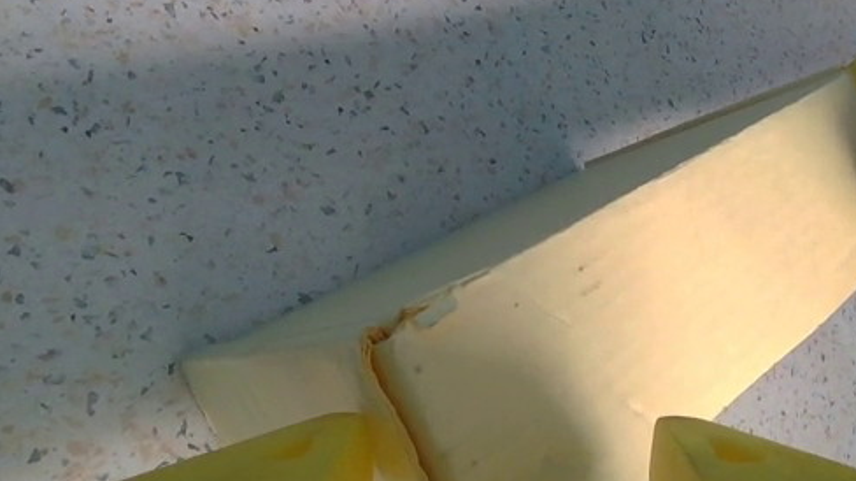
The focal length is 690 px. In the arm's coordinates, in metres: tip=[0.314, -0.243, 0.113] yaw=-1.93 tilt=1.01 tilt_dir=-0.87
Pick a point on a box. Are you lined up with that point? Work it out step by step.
Box: at (641, 287)
Spot straight below the gripper: (510, 450)
Error right in the image: about 0.025 m
Error up in the image: about 0.025 m
Image right, in the arm's axes = (cos(yaw), sin(yaw)) = (cos(-1.93), sin(-1.93)) = (-0.352, -0.936)
Image up, in the arm's axes = (-sin(yaw), cos(yaw)) = (0.936, -0.352)
Move = error right * image right + error up * image up = 0.025 * (-0.352, -0.936) + 0.025 * (0.936, -0.352) = (0.015, -0.032) m
Target = tip + move = (0.314, -0.243) + (0.015, -0.032) = (0.329, -0.275) m
Distance to move = sqrt(0.015^2 + (-0.032)^2) = 0.035 m
Lined up (within 0.02 m)? 0.035 >= 0.02, so no
